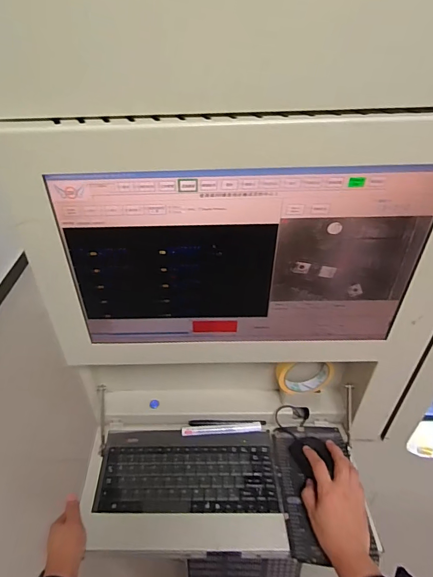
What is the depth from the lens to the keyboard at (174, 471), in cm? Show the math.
Edges: (98, 474), (274, 474)
Real size parallel to the image plane ≈ 29.6 cm
Size in the image = 274 − 98 = 176 px
Focal length ≈ 380 px
Distance from the camera = focal length × real size ÷ size in the image = 380 × 29.6 ÷ 176 = 63.9 cm
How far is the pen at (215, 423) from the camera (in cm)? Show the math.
Edges: (188, 423), (265, 421)
Real size parallel to the image plane ≈ 14.1 cm
Size in the image = √((265 − 188)² + (423 − 421)²) = 77 px
Distance from the camera = focal length × real size ÷ size in the image = 380 × 14.1 ÷ 77 = 69.6 cm
